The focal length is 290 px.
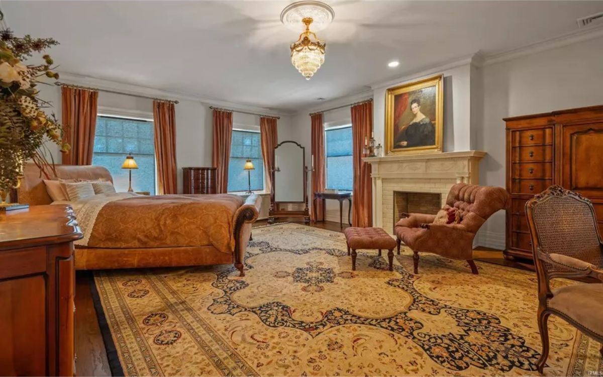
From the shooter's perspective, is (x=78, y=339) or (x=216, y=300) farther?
(x=216, y=300)

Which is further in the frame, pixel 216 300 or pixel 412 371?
pixel 216 300

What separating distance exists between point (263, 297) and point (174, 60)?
3545 mm

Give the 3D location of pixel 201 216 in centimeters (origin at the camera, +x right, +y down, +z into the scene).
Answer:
(-109, 30, 311)

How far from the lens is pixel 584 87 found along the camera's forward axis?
354 centimetres

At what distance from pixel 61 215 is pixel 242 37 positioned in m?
2.86

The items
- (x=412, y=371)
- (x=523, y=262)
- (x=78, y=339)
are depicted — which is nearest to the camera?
(x=412, y=371)

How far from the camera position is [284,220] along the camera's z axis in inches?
267

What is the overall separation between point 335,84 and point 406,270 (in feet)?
11.7

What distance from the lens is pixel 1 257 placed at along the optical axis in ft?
3.06

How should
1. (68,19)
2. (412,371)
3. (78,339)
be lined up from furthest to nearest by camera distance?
(68,19)
(78,339)
(412,371)

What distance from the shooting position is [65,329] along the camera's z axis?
106 cm

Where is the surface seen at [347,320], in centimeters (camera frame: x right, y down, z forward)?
(34, 99, 215)

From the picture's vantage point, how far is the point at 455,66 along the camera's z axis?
4.29 metres

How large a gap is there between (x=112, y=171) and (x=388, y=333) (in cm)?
536

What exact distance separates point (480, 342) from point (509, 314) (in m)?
0.58

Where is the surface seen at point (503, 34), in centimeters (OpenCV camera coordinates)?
(246, -188, 350)

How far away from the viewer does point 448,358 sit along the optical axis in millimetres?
1717

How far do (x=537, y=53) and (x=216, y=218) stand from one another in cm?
467

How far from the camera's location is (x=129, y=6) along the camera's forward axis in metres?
2.81

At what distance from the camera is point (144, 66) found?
14.2 ft

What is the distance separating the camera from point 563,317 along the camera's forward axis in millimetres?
1485

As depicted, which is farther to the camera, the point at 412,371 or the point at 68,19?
the point at 68,19
